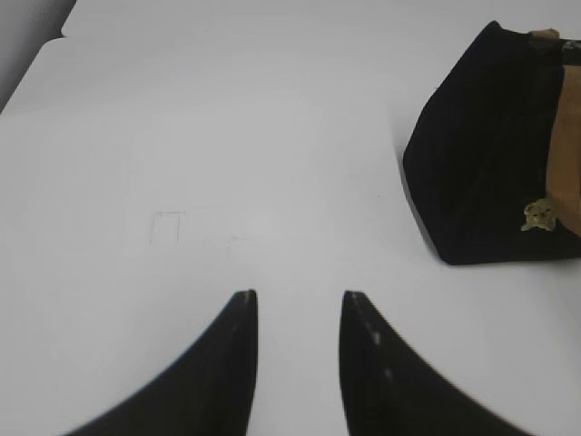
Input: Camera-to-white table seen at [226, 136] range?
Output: 53.0 cm
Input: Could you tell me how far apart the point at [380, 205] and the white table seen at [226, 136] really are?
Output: 20.1 cm
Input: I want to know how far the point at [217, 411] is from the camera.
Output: 6.9 cm
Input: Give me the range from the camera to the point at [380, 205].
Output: 46.0 cm
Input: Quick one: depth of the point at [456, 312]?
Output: 37.9 cm
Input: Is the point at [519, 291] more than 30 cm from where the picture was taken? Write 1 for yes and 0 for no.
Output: 1
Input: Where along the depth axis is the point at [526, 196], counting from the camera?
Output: 35.5 cm
